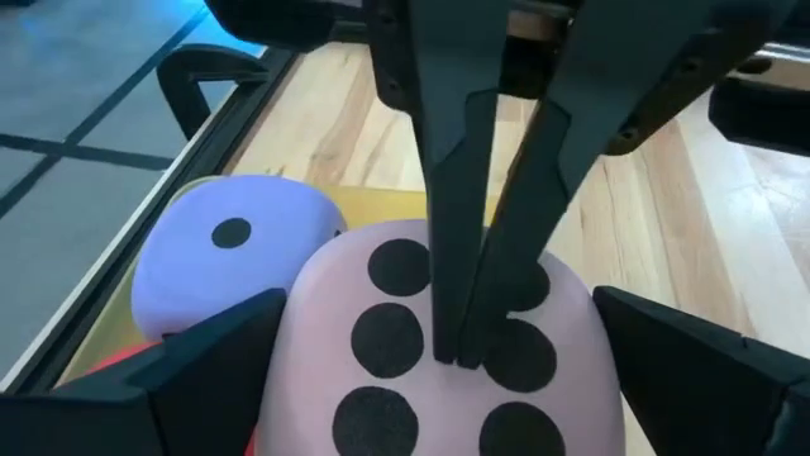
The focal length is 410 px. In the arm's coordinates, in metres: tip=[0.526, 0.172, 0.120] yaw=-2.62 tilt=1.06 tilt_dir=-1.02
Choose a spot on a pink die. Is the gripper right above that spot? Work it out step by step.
Pink die: at (310, 318)
Where the gripper would land: (445, 303)
Gap right in the image ≈ -0.032 m
Gap up in the image ≈ -0.011 m
Image right, in the arm's axes = (cos(yaw), sin(yaw)) = (cos(-2.62), sin(-2.62)) = (-0.867, -0.498)
Image up, in the arm's axes = (-sin(yaw), cos(yaw)) = (0.498, -0.867)
Move = gap right * image right + gap up * image up = -0.032 * (-0.867, -0.498) + (-0.011) * (0.498, -0.867) = (0.022, 0.025) m
Target = tip + move = (0.526, 0.172) + (0.022, 0.025) = (0.548, 0.197) m
Distance to move = sqrt(0.022^2 + 0.025^2) = 0.033 m
Lined up (within 0.02 m)? 0.033 >= 0.02, so no
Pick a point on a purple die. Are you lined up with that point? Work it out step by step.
Purple die: at (229, 255)
Where the gripper would land: (445, 303)
Gap right in the image ≈ -0.086 m
Gap up in the image ≈ 0.048 m
Image right, in the arm's axes = (cos(yaw), sin(yaw)) = (cos(-2.62), sin(-2.62)) = (-0.867, -0.498)
Image up, in the arm's axes = (-sin(yaw), cos(yaw)) = (0.498, -0.867)
Move = gap right * image right + gap up * image up = -0.086 * (-0.867, -0.498) + 0.048 * (0.498, -0.867) = (0.098, 0.001) m
Target = tip + move = (0.526, 0.172) + (0.098, 0.001) = (0.624, 0.173) m
Distance to move = sqrt(0.098^2 + 0.001^2) = 0.098 m
Lined up (within 0.02 m)? 0.098 >= 0.02, so no
